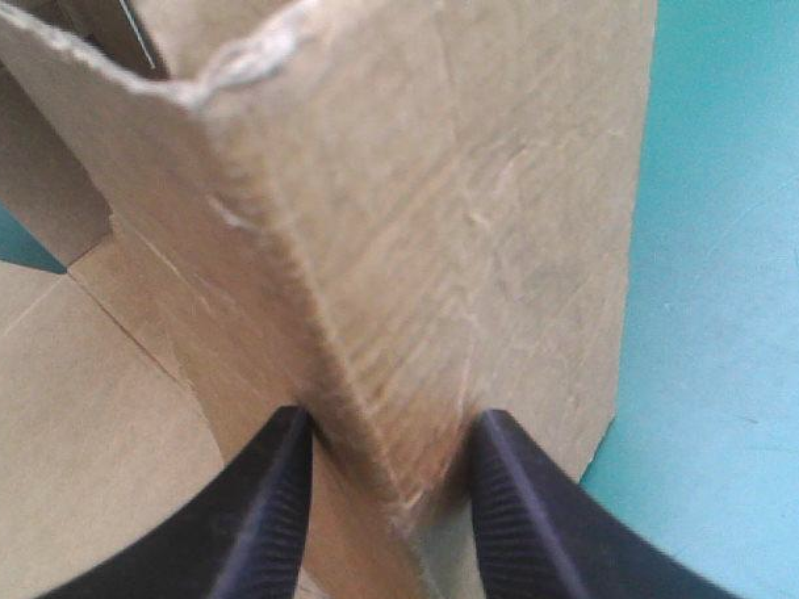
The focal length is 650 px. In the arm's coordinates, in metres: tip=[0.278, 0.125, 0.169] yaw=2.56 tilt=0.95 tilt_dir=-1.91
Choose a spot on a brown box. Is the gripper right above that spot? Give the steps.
Brown box: pixel (429, 199)
Where the gripper would land: (393, 455)
Offset right in the picture ≈ 0.020 m
Offset up in the picture ≈ 0.019 m
Picture right, in the arm's axes = (cos(yaw), sin(yaw)) = (cos(2.56), sin(2.56)) = (-0.836, 0.549)
Picture up, in the arm's axes = (-sin(yaw), cos(yaw)) = (-0.549, -0.836)
Move = offset right × picture right + offset up × picture up = 0.020 × (-0.836, 0.549) + 0.019 × (-0.549, -0.836) = (-0.027, -0.005) m
New position = tip + move = (0.278, 0.125) + (-0.027, -0.005) = (0.251, 0.120) m
Length of the move = √((-0.027)² + (-0.005)²) = 0.027 m
Lined up (within 0.02 m)? 0.027 ≥ 0.02, so no
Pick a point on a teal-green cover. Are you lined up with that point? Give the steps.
Teal-green cover: pixel (730, 330)
Where the gripper would land: (393, 455)
Offset right in the picture ≈ 0.086 m
Offset up in the picture ≈ 0.069 m
Picture right, in the arm's axes = (cos(yaw), sin(yaw)) = (cos(2.56), sin(2.56)) = (-0.836, 0.549)
Picture up, in the arm's axes = (-sin(yaw), cos(yaw)) = (-0.549, -0.836)
Move = offset right × picture right + offset up × picture up = 0.086 × (-0.836, 0.549) + 0.069 × (-0.549, -0.836) = (-0.110, -0.010) m
New position = tip + move = (0.278, 0.125) + (-0.110, -0.010) = (0.168, 0.115) m
Length of the move = √((-0.110)² + (-0.010)²) = 0.110 m
Lined up (within 0.02 m)? 0.110 ≥ 0.02, so no
